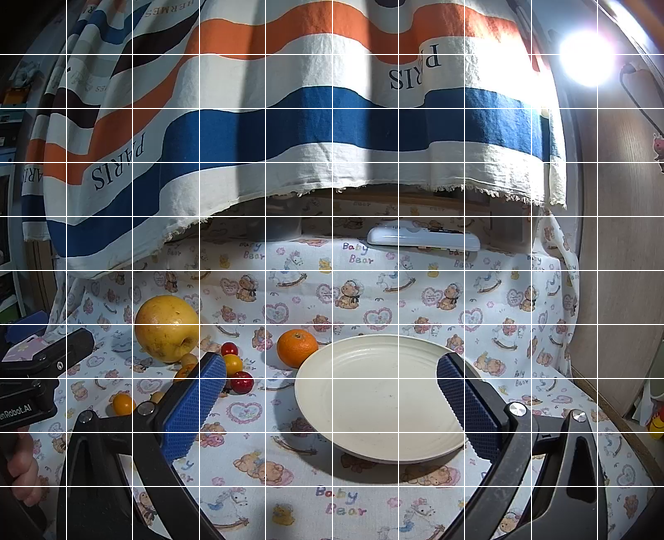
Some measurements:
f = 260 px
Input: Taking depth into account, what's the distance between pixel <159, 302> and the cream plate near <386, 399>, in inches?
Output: 11.1
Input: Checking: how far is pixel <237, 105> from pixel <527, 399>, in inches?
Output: 20.2
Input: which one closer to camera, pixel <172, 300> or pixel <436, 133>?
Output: pixel <436, 133>
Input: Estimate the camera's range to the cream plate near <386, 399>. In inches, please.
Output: 9.2
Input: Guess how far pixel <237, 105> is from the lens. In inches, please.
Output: 8.8
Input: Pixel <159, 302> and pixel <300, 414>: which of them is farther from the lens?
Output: pixel <159, 302>
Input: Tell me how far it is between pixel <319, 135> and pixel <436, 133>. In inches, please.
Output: 5.0
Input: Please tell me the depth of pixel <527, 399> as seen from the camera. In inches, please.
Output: 9.4
